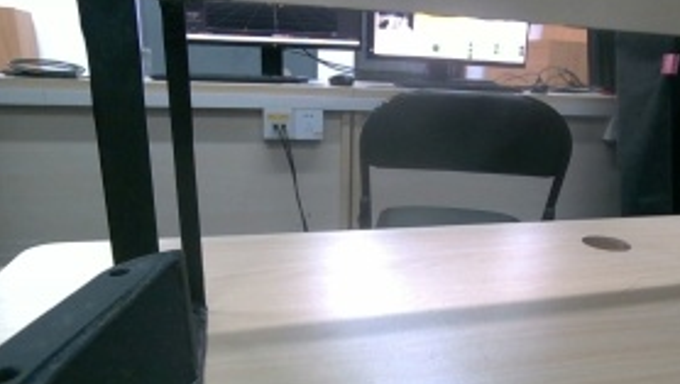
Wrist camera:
If I drew a straight line from the surface at x=226, y=206 to the surface at x=402, y=214, how long would it be? Spell it out.
=> fifty-one centimetres
Determine whether the surface at x=338, y=314 is positioned farther from the camera than the surface at x=314, y=206. (yes/no)
=> no
What's the as-the-crow-flies distance from the surface at x=338, y=314 to the surface at x=314, y=147? Spell it out.
=> one hundred twenty-three centimetres
So how far is the surface at x=243, y=214 from the surface at x=336, y=57? Spell it out.
=> seventy-four centimetres
